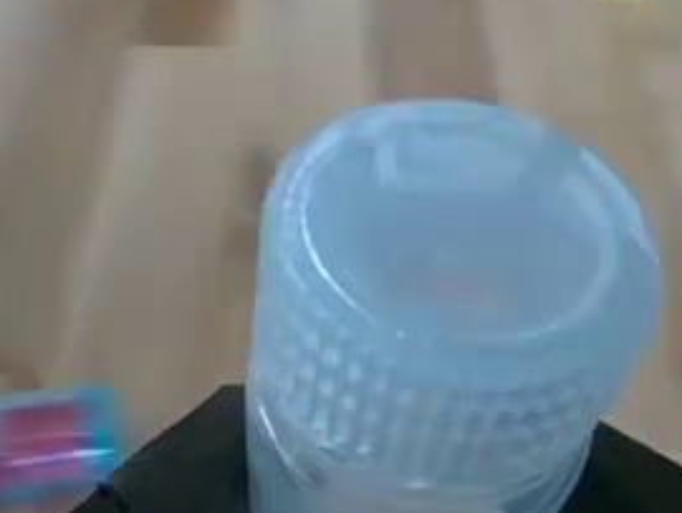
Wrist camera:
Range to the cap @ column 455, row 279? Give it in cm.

Maybe 6.7 centimetres.

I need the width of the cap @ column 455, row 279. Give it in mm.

Roughly 33 millimetres.

